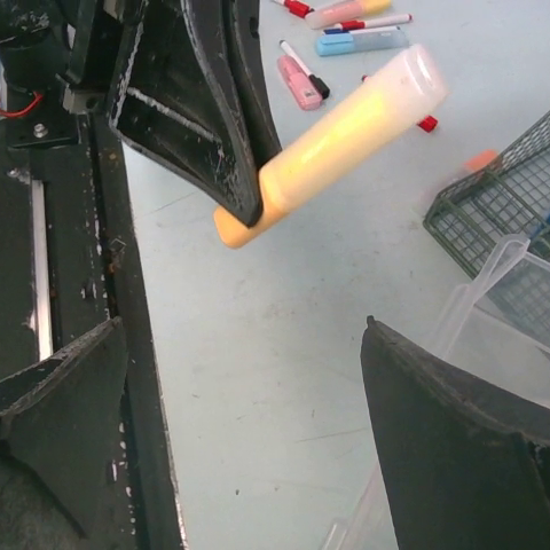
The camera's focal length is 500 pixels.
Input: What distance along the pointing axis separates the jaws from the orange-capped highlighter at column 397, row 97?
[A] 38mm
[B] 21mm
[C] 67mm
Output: C
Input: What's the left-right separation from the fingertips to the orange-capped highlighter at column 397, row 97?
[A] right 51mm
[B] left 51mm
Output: A
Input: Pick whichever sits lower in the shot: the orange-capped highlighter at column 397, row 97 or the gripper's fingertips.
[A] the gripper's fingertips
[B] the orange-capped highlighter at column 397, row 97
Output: A
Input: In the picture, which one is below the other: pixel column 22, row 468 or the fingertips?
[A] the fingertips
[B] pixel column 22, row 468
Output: B
